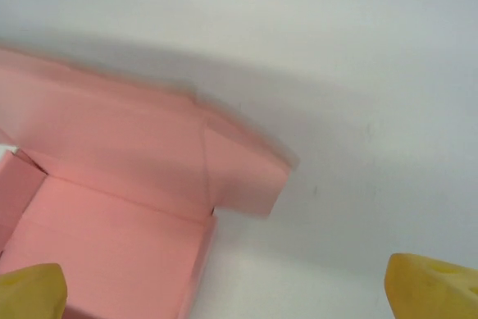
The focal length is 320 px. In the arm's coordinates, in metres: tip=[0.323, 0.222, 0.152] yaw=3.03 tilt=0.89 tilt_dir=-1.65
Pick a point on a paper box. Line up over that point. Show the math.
Paper box: at (118, 237)
Going straight down, the gripper lands at: (229, 285)
Error right in the picture ~ -0.079 m
Error up in the picture ~ 0.033 m
Picture right, in the arm's axes = (cos(yaw), sin(yaw)) = (cos(3.03), sin(3.03)) = (-0.994, 0.111)
Picture up, in the arm's axes = (-sin(yaw), cos(yaw)) = (-0.111, -0.994)
Move = error right * picture right + error up * picture up = -0.079 * (-0.994, 0.111) + 0.033 * (-0.111, -0.994) = (0.075, -0.042) m
Goal = tip + move = (0.323, 0.222) + (0.075, -0.042) = (0.398, 0.180) m
Distance to move = sqrt(0.075**2 + (-0.042)**2) = 0.086 m
Already lined up (within 0.02 m)? 0.086 >= 0.02, so no
